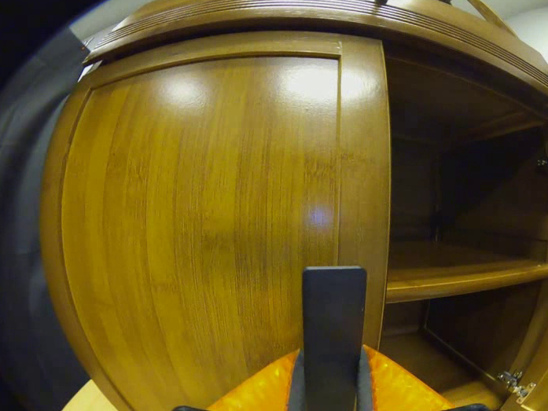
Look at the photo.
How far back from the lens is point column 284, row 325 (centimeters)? 14.8
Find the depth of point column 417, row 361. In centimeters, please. 35.5
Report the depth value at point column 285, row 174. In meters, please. 0.148
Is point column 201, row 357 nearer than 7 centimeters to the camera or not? No
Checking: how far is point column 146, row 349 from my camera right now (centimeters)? 14.9
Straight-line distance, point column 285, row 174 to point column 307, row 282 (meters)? 0.072
